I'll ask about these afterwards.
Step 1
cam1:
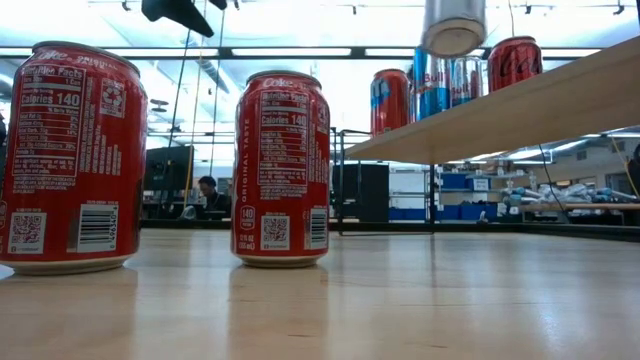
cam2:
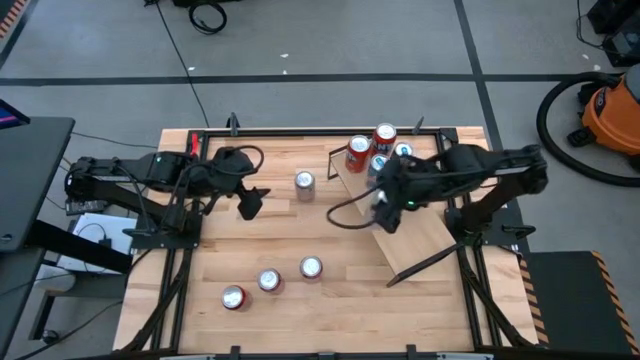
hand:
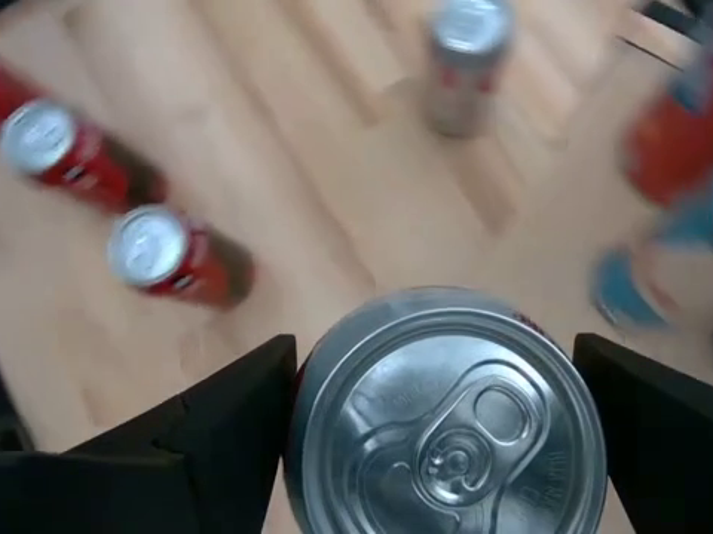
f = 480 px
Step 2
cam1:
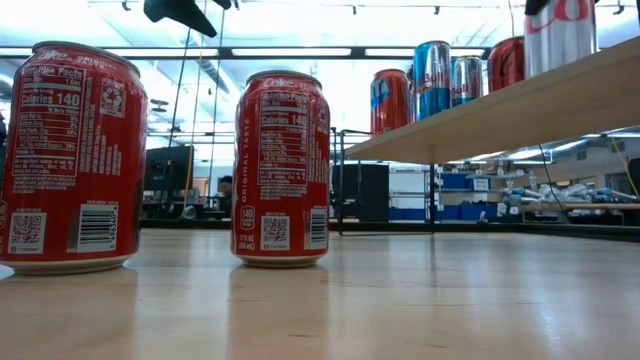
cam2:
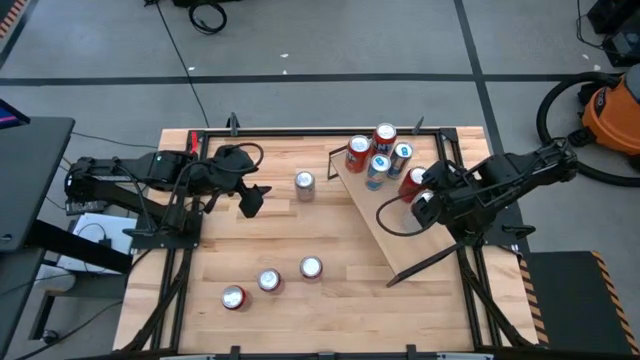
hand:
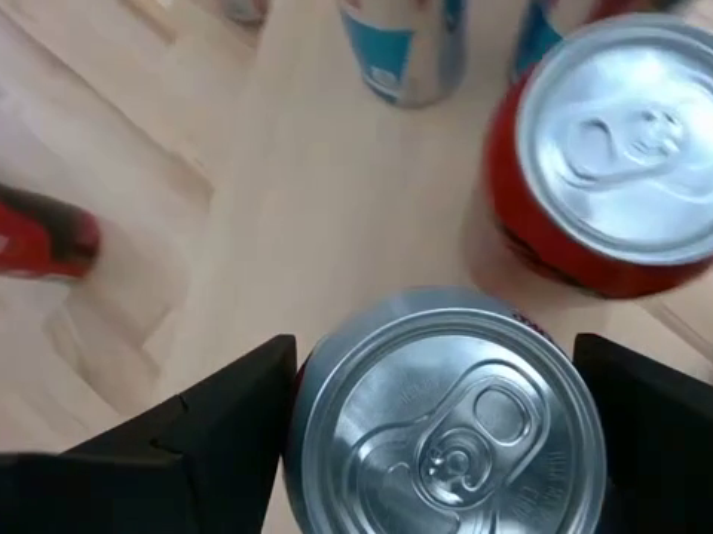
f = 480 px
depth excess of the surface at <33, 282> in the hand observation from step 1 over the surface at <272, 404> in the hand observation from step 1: 38.9 centimeters
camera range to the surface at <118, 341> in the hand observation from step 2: 40.5 centimeters
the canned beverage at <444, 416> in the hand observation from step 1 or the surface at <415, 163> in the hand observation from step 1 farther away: The surface at <415, 163> in the hand observation from step 1
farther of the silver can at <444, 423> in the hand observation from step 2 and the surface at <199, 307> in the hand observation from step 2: The surface at <199, 307> in the hand observation from step 2
